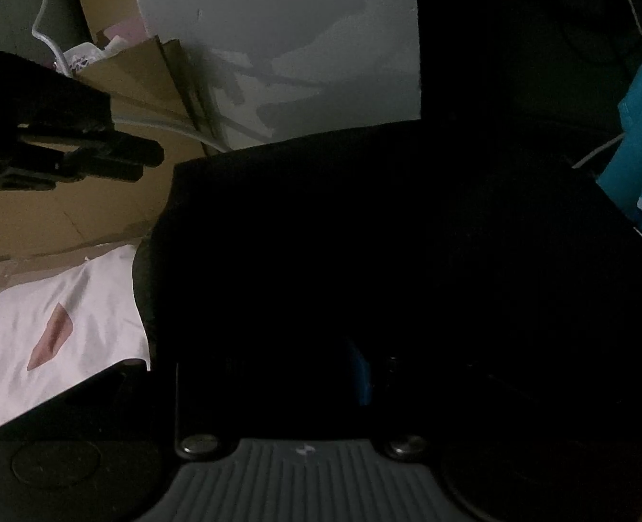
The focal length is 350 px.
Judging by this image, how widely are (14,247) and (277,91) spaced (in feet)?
1.555

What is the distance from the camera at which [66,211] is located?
348mm

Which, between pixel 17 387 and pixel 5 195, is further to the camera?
pixel 5 195

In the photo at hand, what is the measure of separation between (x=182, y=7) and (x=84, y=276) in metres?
0.279

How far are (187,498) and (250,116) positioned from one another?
294 mm

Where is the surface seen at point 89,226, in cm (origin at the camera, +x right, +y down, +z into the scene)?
(-27.8, -4.1, 36.5)

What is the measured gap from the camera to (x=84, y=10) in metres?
0.416

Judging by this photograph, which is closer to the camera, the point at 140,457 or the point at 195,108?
the point at 140,457

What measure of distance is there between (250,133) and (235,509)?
29.9 centimetres

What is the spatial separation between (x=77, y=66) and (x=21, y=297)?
0.287m

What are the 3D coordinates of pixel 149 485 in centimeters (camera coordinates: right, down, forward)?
(-2.6, 3.5, 4.3)

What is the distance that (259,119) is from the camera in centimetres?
28.9

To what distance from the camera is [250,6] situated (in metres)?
0.220

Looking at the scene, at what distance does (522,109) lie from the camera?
36.6 cm

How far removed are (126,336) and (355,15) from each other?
318 mm

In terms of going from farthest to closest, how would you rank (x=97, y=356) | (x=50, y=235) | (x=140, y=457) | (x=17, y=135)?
(x=50, y=235) > (x=97, y=356) > (x=17, y=135) > (x=140, y=457)

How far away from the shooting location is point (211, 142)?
0.932 feet

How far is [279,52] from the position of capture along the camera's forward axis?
24.9 centimetres

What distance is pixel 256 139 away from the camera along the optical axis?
0.988ft

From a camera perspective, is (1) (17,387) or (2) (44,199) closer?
(1) (17,387)

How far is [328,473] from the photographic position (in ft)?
0.166

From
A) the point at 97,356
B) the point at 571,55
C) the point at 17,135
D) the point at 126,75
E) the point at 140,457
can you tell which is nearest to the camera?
the point at 140,457

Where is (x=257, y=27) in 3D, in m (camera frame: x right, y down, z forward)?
(-0.048, -0.181, 0.232)
